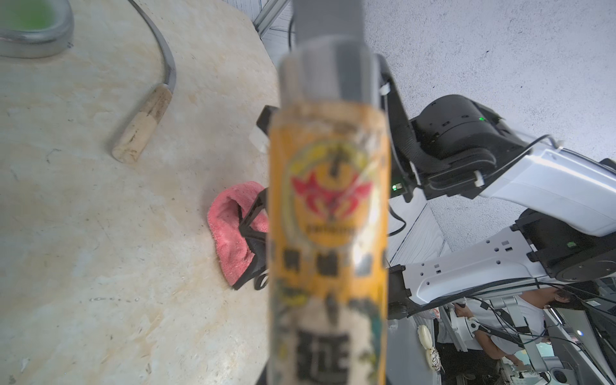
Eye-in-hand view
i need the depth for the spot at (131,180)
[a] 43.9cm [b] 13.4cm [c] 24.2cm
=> c
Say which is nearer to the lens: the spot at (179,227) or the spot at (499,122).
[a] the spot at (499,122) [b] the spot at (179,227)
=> a
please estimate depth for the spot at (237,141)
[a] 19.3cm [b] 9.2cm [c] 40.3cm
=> c
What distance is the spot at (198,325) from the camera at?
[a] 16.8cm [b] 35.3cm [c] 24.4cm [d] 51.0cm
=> c
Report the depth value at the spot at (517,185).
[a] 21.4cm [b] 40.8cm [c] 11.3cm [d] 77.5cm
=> a
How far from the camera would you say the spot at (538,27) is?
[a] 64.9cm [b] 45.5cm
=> b
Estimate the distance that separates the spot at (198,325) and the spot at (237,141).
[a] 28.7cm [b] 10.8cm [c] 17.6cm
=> a
